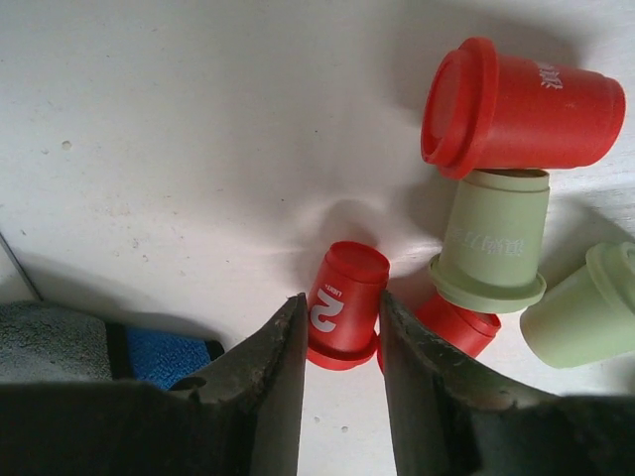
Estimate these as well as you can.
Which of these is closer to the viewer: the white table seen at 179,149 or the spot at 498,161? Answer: That would be the spot at 498,161.
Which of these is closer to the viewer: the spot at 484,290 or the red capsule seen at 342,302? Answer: That would be the spot at 484,290.
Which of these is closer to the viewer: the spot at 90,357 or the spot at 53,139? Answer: That would be the spot at 53,139.
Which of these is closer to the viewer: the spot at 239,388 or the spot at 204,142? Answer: That would be the spot at 239,388.
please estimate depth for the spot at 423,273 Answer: Around 6.2 in.
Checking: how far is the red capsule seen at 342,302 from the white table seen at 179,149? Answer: The distance is about 3.4 in.
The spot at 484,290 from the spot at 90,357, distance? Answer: Looks like 7.3 in.
